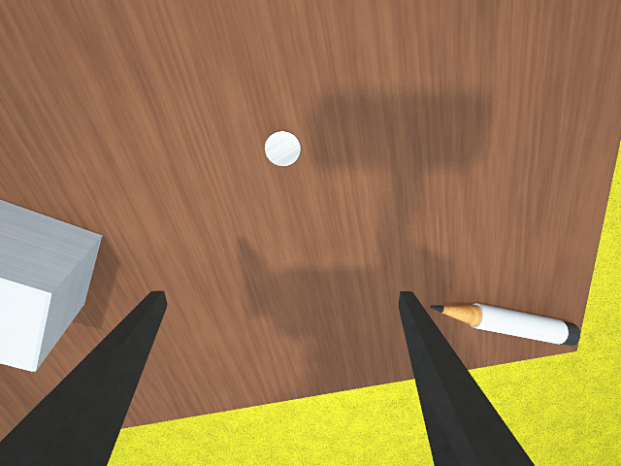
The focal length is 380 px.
Input: what depth is the block seen at (40, 282) at
Output: about 17 centimetres
Input: Between the coin seen at (282, 148) and point (293, 284), what's closest to the camera?
Output: the coin seen at (282, 148)
Input: By what amount is the marker seen at (513, 322) deeper than point (147, 56)?
Output: about 7 centimetres
Input: How far into the scene is point (218, 195), counting from the camera?
Output: about 21 centimetres
Input: Distance from camera to point (361, 456) minus distance to point (254, 319): what is it?
Output: about 151 centimetres
Input: How far is the coin seen at (282, 148) from the block seen at (40, 282)?
Output: about 13 centimetres
Input: Camera-to-point (270, 331) range?
Output: about 26 centimetres
Input: Distance of point (147, 56) relative to the marker seen at (513, 322)?
Output: about 26 centimetres
